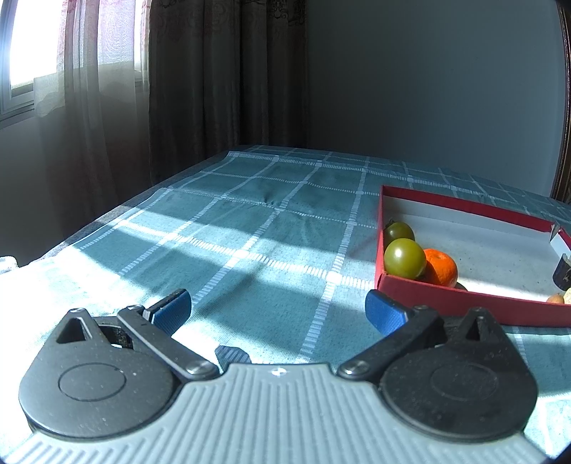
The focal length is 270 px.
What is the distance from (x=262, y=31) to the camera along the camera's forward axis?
0.80m

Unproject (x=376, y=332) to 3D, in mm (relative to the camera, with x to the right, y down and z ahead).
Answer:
(68, 74, 169)

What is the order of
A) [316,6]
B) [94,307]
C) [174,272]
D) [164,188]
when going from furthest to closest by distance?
[316,6]
[164,188]
[174,272]
[94,307]

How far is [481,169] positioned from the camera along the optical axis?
0.88 meters

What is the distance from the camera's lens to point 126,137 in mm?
638

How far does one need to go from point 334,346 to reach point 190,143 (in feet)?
2.63

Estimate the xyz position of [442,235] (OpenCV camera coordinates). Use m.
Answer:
(0.194, 0.009, 0.274)

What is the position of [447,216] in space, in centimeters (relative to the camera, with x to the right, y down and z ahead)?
(22.2, -1.4, 30.2)

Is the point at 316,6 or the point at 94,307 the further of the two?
the point at 316,6

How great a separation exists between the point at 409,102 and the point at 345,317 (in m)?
1.10

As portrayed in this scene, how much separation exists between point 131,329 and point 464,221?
0.37 metres

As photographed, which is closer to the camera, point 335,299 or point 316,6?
point 335,299

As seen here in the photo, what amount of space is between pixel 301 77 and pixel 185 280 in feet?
3.98

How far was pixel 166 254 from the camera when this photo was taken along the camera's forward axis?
24.5cm

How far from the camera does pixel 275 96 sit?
1.07 meters

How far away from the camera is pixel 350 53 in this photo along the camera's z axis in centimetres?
99.4

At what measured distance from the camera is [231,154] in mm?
562

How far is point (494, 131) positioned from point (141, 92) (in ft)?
4.20

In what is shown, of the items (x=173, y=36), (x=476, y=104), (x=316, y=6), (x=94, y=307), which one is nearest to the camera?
(x=94, y=307)

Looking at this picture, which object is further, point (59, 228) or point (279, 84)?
point (279, 84)

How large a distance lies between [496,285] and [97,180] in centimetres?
80.6

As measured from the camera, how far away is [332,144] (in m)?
1.25

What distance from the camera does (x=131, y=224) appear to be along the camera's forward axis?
0.983ft
